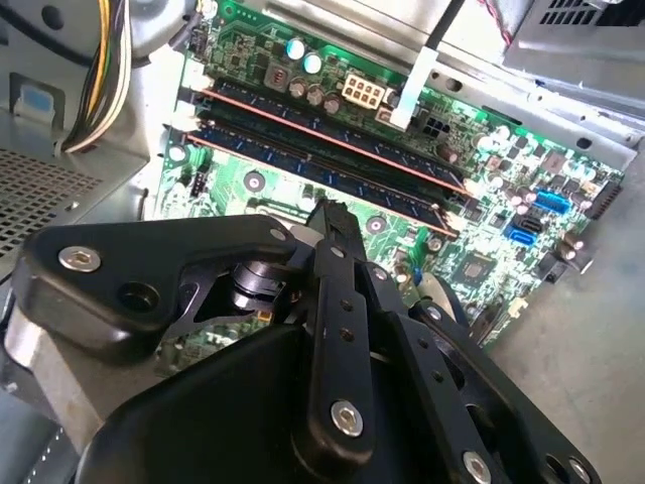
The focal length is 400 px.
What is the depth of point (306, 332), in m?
0.09
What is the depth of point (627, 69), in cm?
12.5
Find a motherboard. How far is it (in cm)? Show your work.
Position in the image: (460, 197)
Edges: (178, 102), (589, 265)
Size in the image = sqrt((589 - 178)**2 + (265 - 102)**2) = 442 px
Physical size ~ 24.6 cm
Distance from the camera = focal length * physical size / size in the image = 400 * 24.6 / 442 = 22.3 cm
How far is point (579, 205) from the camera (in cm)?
22.4
